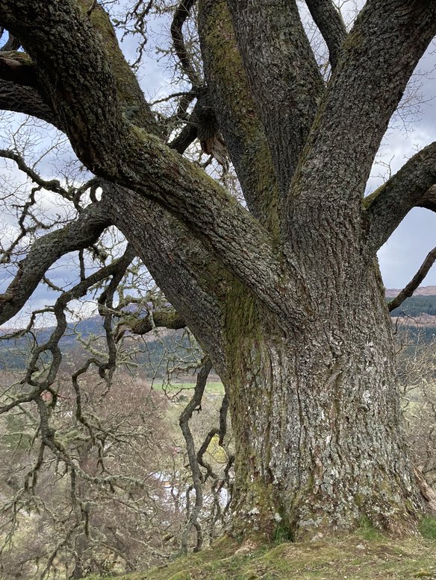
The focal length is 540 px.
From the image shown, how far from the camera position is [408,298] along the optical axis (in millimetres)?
5954

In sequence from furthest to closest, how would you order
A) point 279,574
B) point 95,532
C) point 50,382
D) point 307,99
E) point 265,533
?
point 95,532 > point 50,382 > point 307,99 > point 265,533 > point 279,574

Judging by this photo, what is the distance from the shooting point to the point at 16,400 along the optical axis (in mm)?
5934

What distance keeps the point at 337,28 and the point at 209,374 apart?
437 centimetres

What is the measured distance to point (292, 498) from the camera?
344 cm

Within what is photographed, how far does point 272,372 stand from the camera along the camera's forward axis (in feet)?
12.3

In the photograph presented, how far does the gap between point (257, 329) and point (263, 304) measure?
0.26 m

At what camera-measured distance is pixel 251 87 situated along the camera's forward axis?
14.2ft

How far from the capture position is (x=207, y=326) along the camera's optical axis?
14.1 feet

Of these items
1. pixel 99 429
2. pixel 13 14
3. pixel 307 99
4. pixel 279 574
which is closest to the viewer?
pixel 13 14

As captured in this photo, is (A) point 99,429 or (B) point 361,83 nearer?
(B) point 361,83

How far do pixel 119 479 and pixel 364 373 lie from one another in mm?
5410

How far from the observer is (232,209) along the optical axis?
354cm

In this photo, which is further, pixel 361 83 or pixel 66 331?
pixel 66 331

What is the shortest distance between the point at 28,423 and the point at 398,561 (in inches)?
493

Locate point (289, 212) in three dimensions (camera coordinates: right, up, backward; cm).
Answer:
(51, 56, -384)

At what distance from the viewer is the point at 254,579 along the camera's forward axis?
283cm

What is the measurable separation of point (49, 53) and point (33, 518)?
17.3 m

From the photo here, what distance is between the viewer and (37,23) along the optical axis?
2.32 metres

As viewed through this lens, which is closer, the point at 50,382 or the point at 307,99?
the point at 307,99

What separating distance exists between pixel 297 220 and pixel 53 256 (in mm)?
2495

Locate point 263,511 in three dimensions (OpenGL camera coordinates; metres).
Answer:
(0.29, -1.37, -3.48)

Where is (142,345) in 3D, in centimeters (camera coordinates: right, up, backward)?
(-130, -94, -942)
